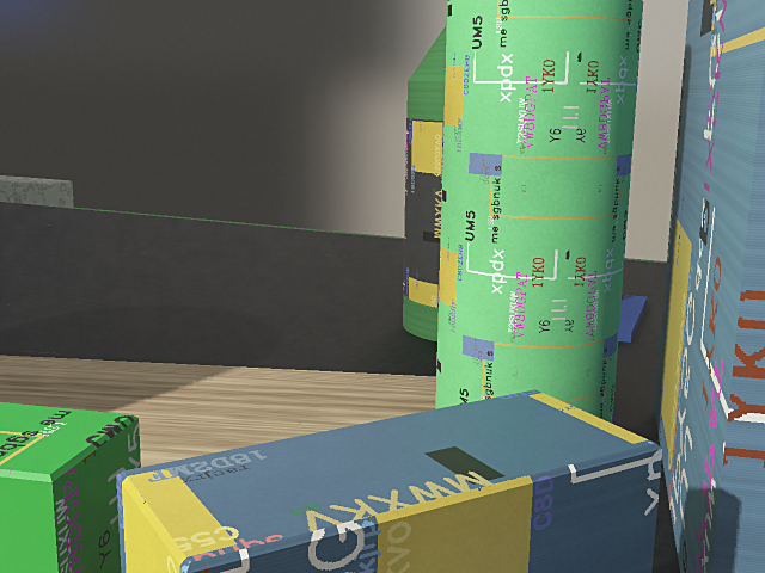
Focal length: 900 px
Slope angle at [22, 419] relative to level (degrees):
0
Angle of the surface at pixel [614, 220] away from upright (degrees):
0
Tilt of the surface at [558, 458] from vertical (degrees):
90
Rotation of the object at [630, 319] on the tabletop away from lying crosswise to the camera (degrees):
69
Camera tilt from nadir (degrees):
78
